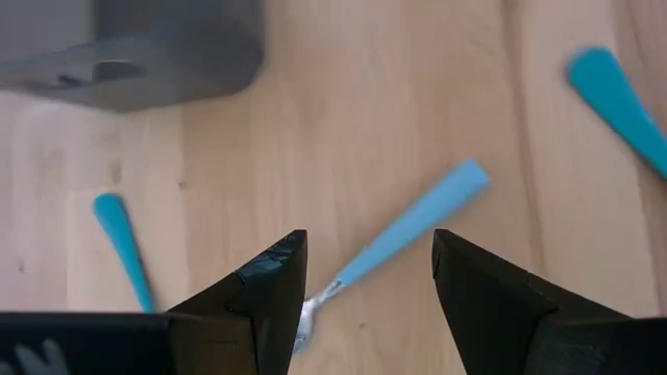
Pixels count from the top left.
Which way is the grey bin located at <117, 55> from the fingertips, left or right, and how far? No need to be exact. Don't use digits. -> Ten centimetres to the left
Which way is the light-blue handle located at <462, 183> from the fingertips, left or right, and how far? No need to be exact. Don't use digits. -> Five centimetres to the right
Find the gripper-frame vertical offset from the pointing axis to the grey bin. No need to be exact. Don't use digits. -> Six centimetres up
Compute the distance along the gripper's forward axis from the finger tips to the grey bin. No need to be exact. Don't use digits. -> Five centimetres
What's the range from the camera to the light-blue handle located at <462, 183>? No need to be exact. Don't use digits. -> Sixteen centimetres
